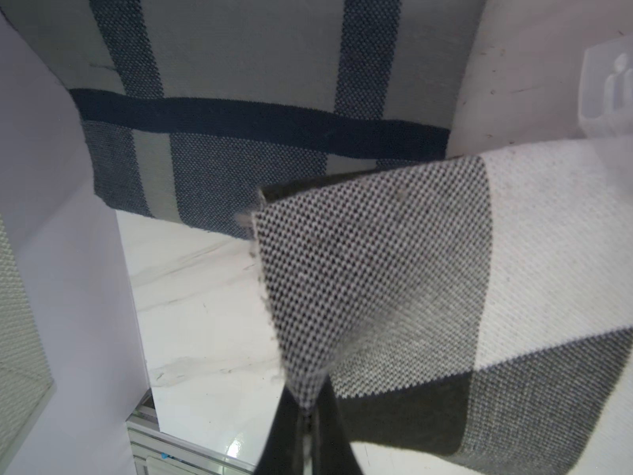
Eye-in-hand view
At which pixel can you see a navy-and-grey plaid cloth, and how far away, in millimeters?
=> 245,123, 172 millimeters
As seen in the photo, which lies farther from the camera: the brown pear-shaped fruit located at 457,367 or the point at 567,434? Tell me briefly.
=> I can't spot any brown pear-shaped fruit.
